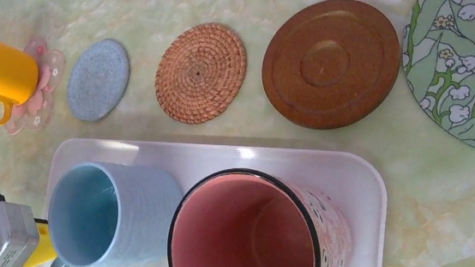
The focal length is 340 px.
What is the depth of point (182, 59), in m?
0.36
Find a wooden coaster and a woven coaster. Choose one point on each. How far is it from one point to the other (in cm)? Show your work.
Wooden coaster: at (333, 58), depth: about 27.6 cm
Woven coaster: at (201, 71), depth: about 34.4 cm
Offset in the image plane: about 10.9 cm
Depth offset = 34.4 - 27.6 = 6.8 cm
Distance = sqrt(offset in the image plane^2 + depth offset^2) = sqrt(10.9^2 + 6.8^2) = 12.8 cm
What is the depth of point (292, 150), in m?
0.27
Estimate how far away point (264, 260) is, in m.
0.27
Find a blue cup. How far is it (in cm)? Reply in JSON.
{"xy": [110, 210], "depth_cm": 36.3}
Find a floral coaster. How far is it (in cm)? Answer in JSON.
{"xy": [439, 34], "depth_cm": 24.3}
